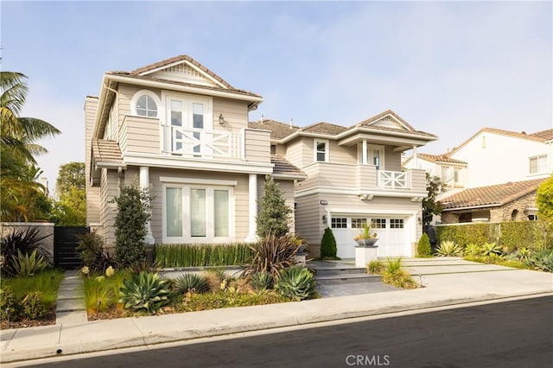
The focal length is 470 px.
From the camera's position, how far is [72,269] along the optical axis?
52.3ft

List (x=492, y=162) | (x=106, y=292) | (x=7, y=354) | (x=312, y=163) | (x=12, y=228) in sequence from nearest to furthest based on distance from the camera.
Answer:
1. (x=7, y=354)
2. (x=106, y=292)
3. (x=12, y=228)
4. (x=312, y=163)
5. (x=492, y=162)

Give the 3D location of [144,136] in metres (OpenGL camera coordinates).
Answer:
(-4.01, 1.46, -14.27)

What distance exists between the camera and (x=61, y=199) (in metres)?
34.2

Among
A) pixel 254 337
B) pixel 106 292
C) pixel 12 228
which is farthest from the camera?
pixel 12 228

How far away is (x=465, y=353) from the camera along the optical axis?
277 inches

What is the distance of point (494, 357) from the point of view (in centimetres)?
678

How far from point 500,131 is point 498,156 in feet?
5.89

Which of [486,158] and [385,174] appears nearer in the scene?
[385,174]

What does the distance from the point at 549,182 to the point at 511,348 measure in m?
15.3

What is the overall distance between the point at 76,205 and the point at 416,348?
27.9 m

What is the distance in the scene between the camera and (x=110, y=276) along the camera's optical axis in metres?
12.2

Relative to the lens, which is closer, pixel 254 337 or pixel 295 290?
pixel 254 337

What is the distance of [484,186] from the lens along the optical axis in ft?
112

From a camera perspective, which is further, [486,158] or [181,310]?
[486,158]

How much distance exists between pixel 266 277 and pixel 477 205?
59.2 ft

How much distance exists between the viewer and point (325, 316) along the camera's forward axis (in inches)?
410

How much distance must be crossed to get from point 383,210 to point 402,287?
28.9 feet

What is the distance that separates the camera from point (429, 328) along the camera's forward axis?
29.6ft

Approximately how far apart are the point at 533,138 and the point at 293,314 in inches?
1055

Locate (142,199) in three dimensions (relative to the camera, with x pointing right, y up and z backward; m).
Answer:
(-3.92, -0.47, -13.65)

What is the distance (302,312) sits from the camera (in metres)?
10.6

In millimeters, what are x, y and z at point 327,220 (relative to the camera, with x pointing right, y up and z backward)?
(2353, -1681, -21438)
